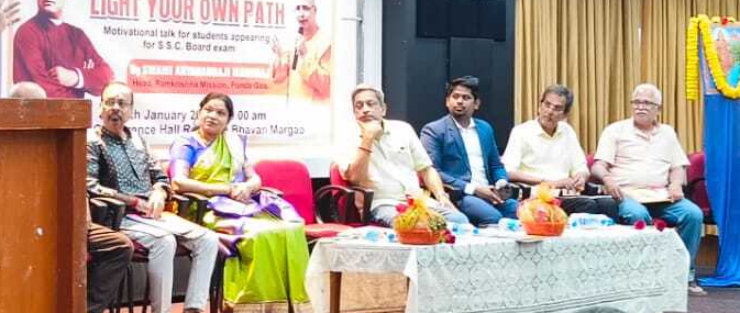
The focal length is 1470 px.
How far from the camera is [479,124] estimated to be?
745 centimetres

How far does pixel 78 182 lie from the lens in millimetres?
3999

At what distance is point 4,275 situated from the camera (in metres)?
3.86

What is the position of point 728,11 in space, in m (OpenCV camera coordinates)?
(2.49, -1.01, 10.41)

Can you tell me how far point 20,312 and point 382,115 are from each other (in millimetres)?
3078

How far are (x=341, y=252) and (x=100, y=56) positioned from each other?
173cm

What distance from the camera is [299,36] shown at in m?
7.56

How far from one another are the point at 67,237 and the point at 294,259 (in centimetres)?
219

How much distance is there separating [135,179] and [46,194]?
1.92m

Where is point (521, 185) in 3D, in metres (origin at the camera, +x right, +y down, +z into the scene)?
(0.77, 0.15, 7.59)

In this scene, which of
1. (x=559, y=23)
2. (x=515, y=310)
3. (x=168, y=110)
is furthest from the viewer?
(x=559, y=23)

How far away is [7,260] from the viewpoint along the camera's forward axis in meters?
3.86

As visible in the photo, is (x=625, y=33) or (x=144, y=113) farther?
(x=625, y=33)

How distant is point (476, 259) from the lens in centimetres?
577

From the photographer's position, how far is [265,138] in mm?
7450

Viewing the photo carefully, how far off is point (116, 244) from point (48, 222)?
1.40m

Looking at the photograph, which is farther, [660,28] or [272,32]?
[660,28]

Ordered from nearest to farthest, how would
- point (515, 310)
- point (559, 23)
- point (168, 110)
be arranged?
point (515, 310) → point (168, 110) → point (559, 23)

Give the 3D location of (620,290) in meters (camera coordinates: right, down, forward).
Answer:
(1.07, 0.58, 6.41)

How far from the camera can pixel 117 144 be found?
586 cm

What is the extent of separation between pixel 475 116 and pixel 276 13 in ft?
4.47

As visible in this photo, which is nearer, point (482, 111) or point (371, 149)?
point (371, 149)

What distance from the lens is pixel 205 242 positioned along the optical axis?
18.9 feet
